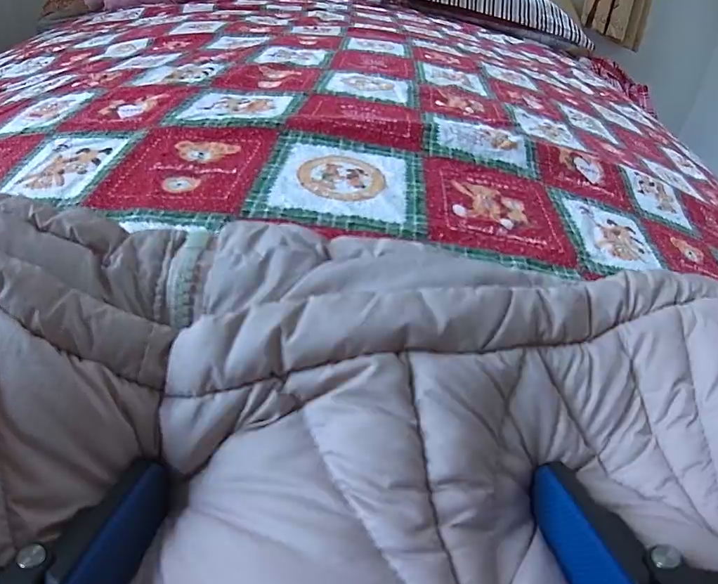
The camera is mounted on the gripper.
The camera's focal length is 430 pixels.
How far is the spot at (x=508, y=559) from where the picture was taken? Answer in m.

0.086 m.

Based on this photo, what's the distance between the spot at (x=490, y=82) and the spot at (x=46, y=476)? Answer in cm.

55.8 cm.

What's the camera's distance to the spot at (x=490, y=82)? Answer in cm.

47.6 cm.

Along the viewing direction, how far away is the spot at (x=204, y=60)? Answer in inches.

15.6 in.

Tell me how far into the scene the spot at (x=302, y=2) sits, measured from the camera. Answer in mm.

835 mm.

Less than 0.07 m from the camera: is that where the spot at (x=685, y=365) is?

Nope.

